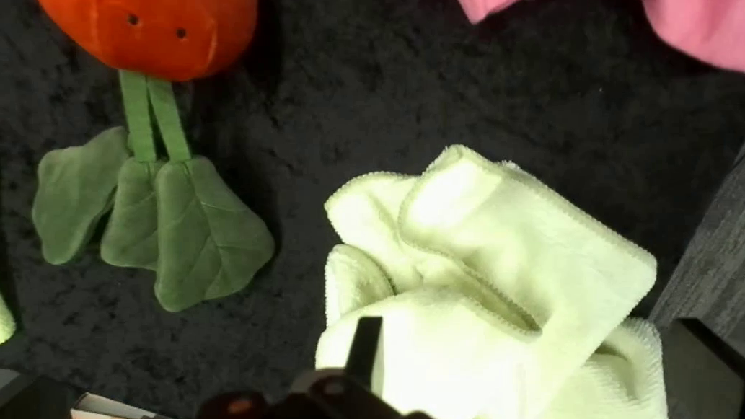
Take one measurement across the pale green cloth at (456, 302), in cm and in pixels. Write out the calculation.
Real size ≈ 16.5 cm
Edges: (326, 309), (645, 293)
Size in the image = sqrt((645 - 326)^2 + (309 - 293)^2) = 319 px
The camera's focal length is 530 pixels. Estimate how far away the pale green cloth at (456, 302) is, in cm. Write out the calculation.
Depth = focal length * real size / size in the image = 530 * 16.5 / 319 = 27.4 cm
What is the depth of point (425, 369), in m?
0.244
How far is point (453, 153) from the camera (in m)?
0.257
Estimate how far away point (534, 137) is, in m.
0.268
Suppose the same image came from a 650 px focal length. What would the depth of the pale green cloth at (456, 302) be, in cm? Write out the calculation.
Depth = focal length * real size / size in the image = 650 * 16.5 / 319 = 33.6 cm
